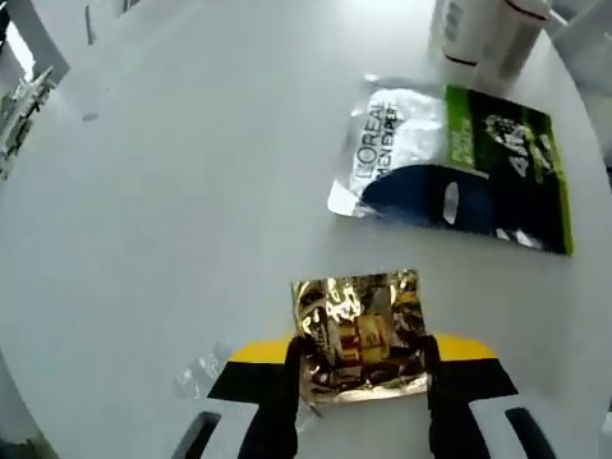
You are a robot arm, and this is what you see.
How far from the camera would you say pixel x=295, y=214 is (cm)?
15.1 cm.
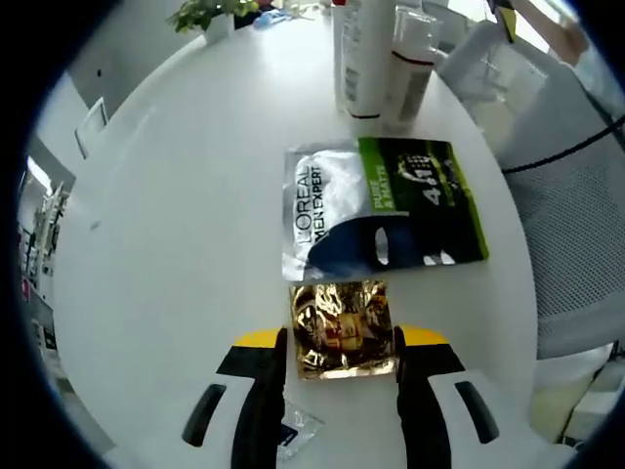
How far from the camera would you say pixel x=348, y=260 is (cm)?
13.4 cm.
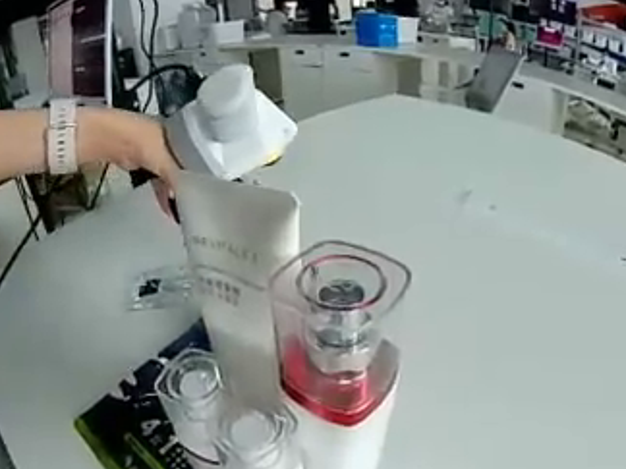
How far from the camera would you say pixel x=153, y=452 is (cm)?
22.8 cm.
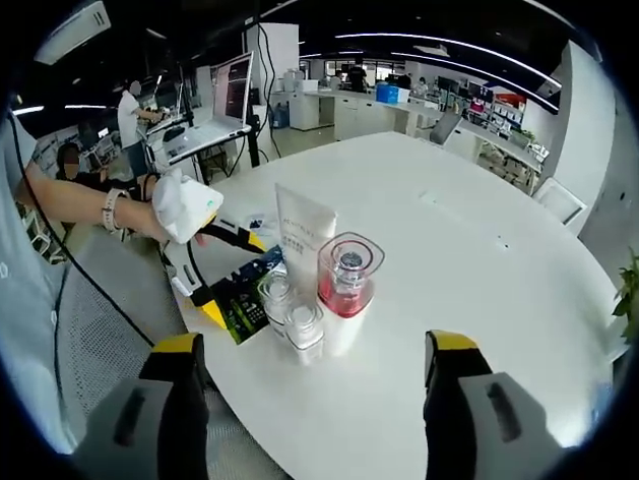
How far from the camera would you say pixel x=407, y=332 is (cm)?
25.2 cm.
